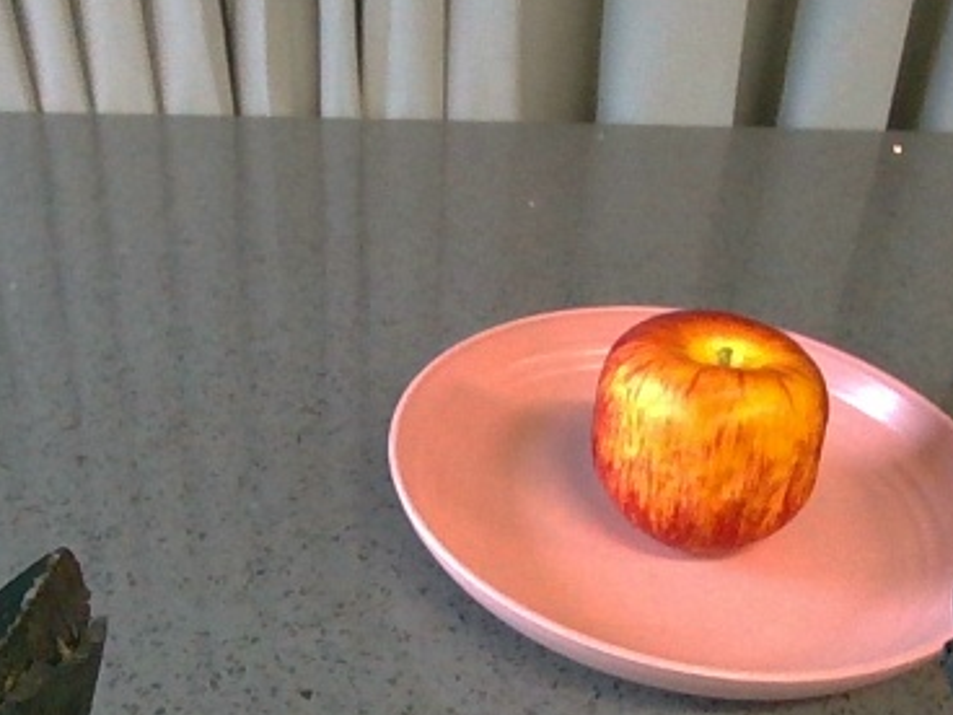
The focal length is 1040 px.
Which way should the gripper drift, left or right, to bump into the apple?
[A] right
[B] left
[A] right

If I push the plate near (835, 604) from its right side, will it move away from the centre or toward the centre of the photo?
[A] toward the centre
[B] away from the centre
[A] toward the centre

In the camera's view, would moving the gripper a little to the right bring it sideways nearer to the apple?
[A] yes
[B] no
[A] yes

